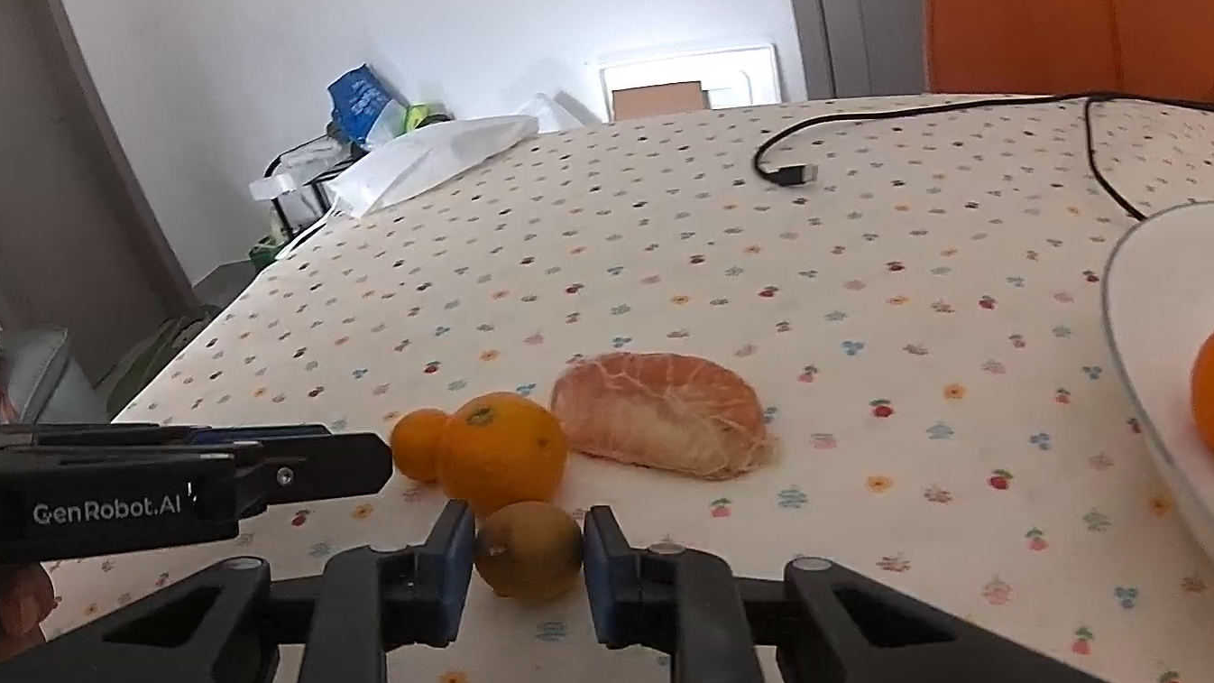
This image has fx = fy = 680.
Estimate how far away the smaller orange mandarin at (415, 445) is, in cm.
23.0
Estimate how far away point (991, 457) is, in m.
0.16
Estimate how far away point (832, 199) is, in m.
0.31
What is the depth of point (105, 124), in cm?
215.1
